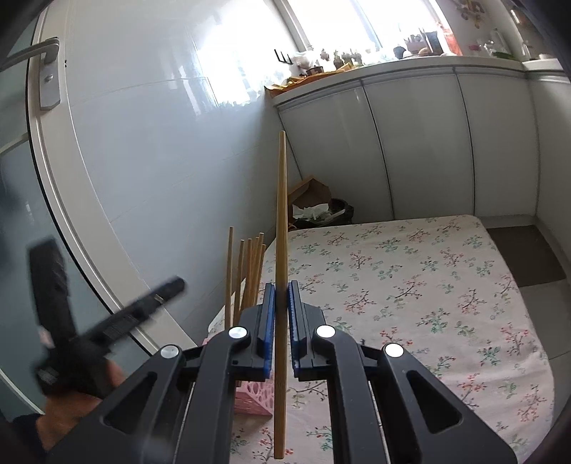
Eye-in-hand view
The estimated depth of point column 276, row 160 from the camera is 85.2 cm.
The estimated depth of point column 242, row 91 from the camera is 68.8 cm.
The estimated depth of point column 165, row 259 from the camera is 45.9 cm.
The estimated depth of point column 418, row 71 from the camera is 51.2 cm.
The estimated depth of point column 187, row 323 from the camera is 48.9 cm.
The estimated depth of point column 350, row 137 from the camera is 79.9 cm.
